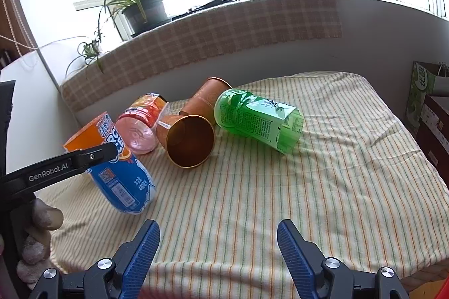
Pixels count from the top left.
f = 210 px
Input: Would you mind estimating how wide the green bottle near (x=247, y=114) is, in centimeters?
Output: Approximately 5.5 cm.
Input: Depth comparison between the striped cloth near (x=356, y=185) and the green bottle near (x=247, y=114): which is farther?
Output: The green bottle.
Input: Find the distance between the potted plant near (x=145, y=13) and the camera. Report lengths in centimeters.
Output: Approximately 48.5 cm.
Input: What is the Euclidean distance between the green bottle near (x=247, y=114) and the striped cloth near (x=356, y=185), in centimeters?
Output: Approximately 15.8 cm.
